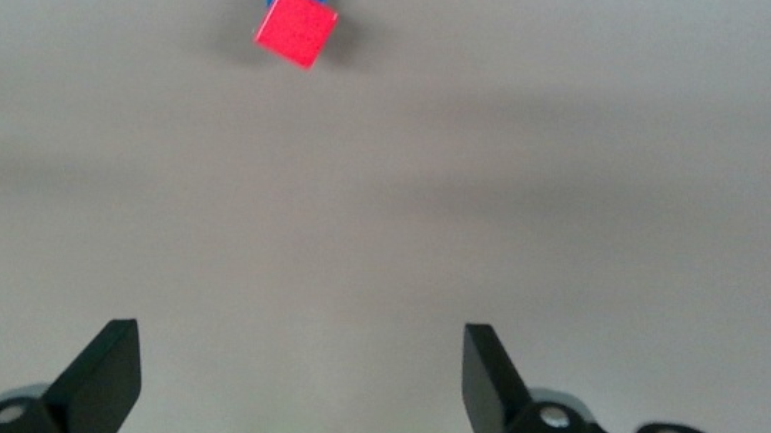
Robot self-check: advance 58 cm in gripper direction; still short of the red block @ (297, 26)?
No
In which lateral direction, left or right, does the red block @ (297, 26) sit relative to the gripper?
Left
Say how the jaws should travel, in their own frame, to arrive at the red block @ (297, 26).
2.2 cm left / 11.4 cm up / 28.2 cm forward
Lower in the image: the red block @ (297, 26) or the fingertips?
The fingertips
